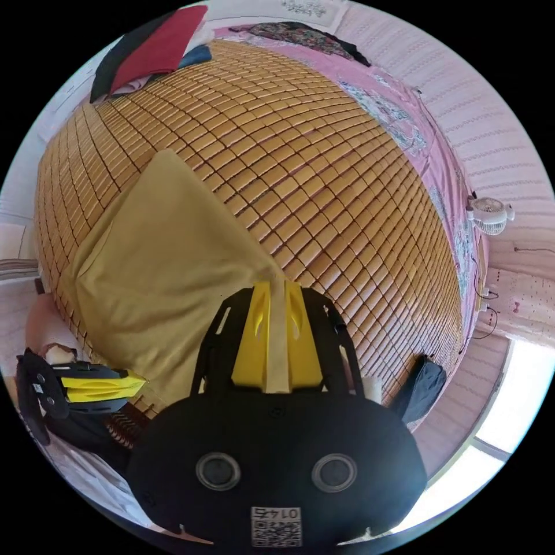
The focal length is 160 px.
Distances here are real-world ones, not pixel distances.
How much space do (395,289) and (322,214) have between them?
0.663ft

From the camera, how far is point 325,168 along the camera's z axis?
8.43 inches

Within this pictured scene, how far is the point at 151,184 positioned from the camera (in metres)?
0.15

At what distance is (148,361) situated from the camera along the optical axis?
0.17m

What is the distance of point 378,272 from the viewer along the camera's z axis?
24.9 centimetres

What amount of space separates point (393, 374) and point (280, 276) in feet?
1.18

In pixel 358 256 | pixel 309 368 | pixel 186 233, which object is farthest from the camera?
pixel 358 256

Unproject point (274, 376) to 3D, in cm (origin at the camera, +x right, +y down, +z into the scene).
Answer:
(-0.5, 13.5, 21.2)

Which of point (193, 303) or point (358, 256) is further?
point (358, 256)

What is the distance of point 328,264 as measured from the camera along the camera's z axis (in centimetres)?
22.4

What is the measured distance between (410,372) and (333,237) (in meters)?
0.42

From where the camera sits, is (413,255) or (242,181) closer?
(242,181)

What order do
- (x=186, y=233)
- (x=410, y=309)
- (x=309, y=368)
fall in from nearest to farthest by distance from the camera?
(x=309, y=368)
(x=186, y=233)
(x=410, y=309)

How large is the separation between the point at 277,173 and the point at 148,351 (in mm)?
306

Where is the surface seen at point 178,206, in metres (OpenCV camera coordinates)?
(-0.125, -0.095, 0.168)

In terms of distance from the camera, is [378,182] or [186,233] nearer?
[186,233]

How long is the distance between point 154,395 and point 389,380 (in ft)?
1.56

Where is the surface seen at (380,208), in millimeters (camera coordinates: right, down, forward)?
(187, -135, 242)

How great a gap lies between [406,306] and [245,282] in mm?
321

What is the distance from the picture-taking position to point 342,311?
23.5 cm

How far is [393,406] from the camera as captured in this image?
0.993 feet

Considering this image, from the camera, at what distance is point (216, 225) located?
0.18 metres

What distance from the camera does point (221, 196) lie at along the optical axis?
181mm
